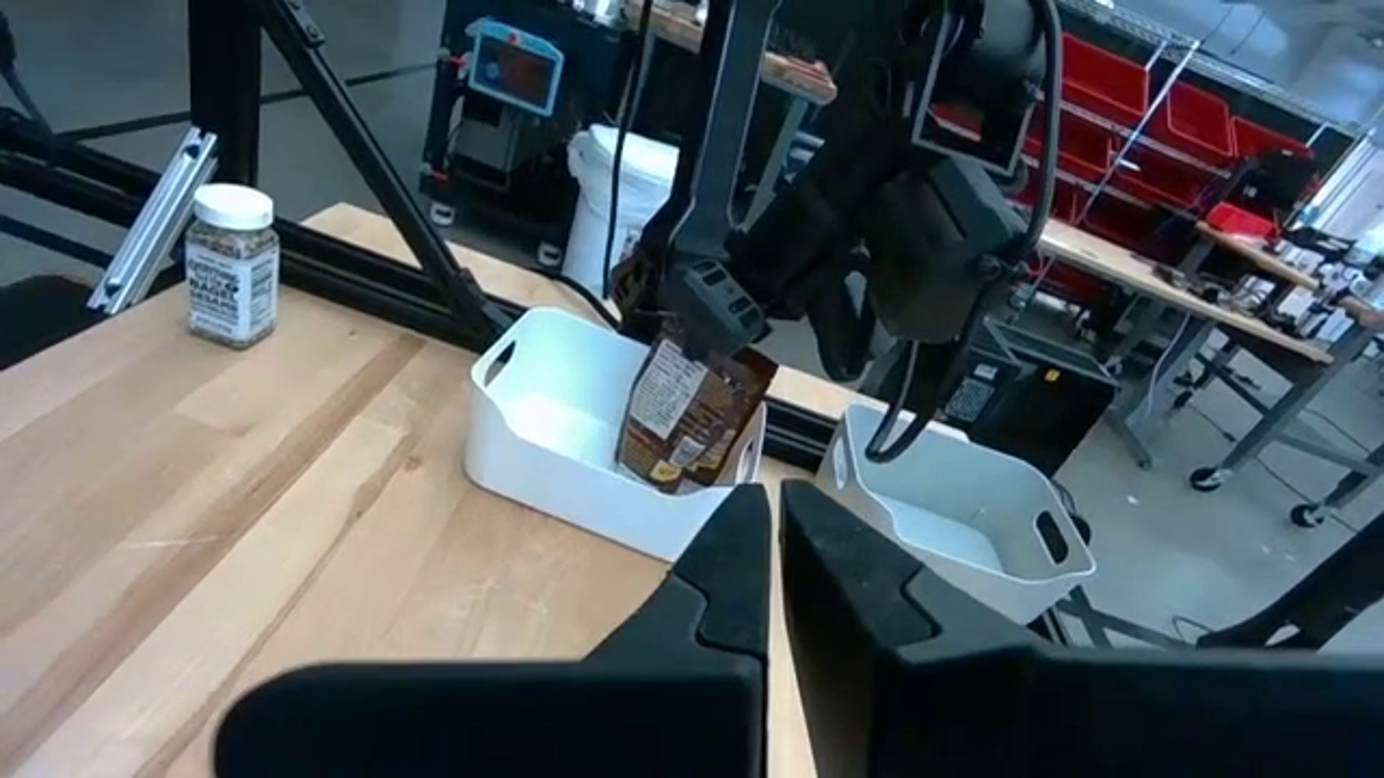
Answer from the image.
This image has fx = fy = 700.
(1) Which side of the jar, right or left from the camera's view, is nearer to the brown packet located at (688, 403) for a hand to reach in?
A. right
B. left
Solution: A
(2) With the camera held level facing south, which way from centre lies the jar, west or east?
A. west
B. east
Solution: B
